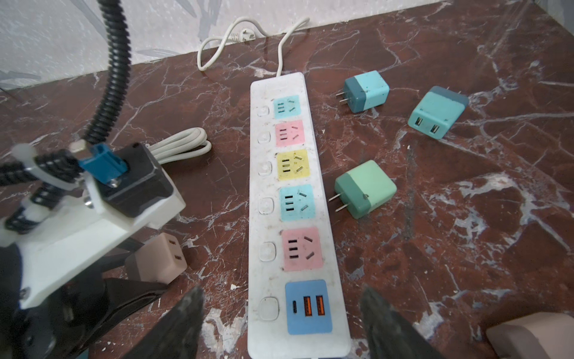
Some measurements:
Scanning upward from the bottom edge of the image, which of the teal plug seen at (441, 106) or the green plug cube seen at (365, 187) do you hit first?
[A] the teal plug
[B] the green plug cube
[B] the green plug cube
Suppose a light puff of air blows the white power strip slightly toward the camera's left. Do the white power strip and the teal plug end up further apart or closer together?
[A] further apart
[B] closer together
[A] further apart
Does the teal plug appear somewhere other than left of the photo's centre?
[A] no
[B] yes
[B] yes
